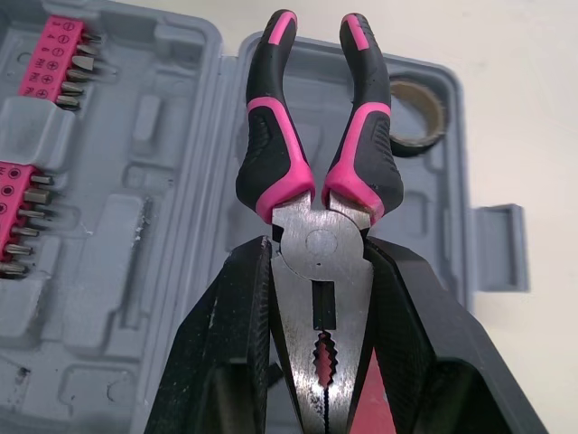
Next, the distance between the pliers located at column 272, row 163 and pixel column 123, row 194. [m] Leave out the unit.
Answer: 0.090
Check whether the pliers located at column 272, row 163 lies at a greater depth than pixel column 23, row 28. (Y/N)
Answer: N
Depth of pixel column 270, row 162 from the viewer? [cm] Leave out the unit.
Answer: 9.5
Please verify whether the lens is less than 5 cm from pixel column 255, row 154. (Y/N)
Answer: N
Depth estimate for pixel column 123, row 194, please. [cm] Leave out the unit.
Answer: 15.3
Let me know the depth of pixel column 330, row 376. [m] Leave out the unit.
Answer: 0.078
